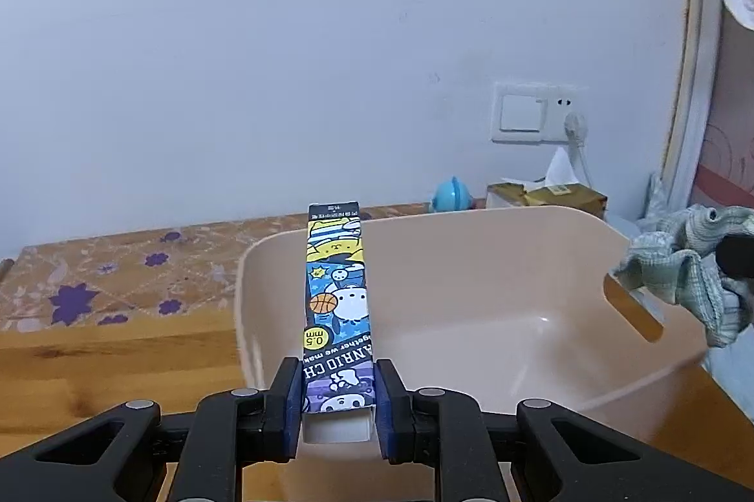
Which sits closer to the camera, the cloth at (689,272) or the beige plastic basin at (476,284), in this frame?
That's the cloth.

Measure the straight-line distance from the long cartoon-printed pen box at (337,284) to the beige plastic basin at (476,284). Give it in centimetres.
Around 27.0 cm.

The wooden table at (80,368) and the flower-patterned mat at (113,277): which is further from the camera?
The farther one is the flower-patterned mat.

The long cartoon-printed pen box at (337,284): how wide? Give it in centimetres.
Close to 2.1 cm.

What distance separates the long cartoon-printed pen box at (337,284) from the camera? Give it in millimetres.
169 mm, roughly.

